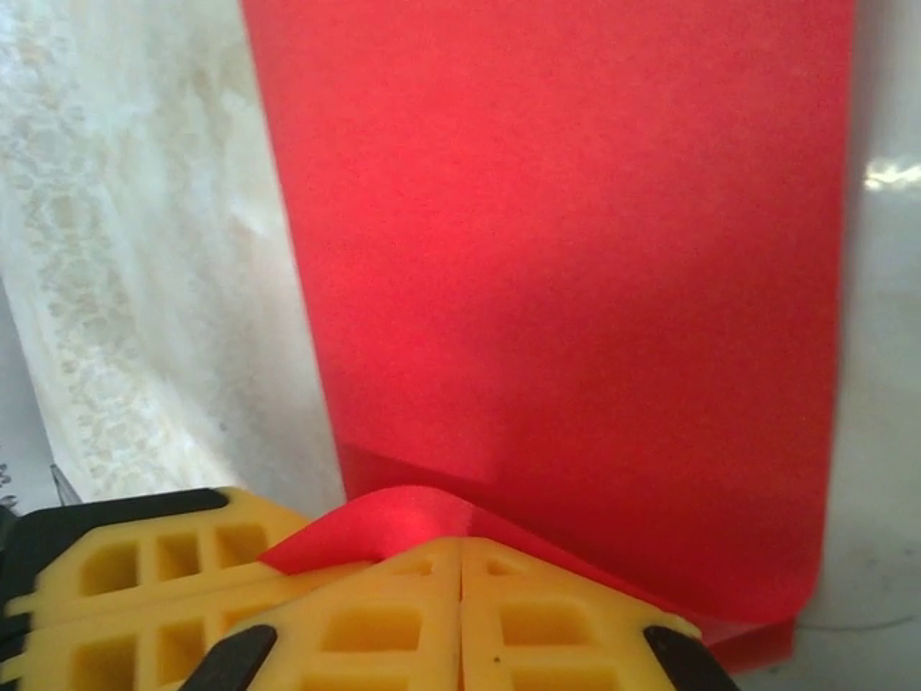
How do I get my jaws over to the red paper sheet at [564, 209]? Need all three directions. In metres, please. Format: JSON Count right and up and forward as positive.
Answer: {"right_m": 0.012, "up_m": 0.058, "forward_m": 0.003}
